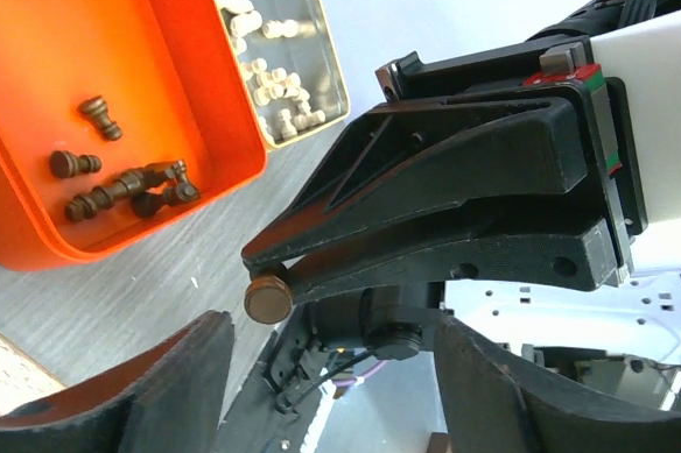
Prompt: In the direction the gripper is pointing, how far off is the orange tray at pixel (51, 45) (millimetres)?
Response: About 190 mm along the axis.

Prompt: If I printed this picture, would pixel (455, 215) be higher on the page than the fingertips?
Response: Yes.

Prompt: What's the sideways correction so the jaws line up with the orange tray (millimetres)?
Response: 166 mm to the left, approximately.

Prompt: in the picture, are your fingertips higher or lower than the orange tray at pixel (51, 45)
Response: In the picture, the fingertips appear lower than the orange tray at pixel (51, 45).

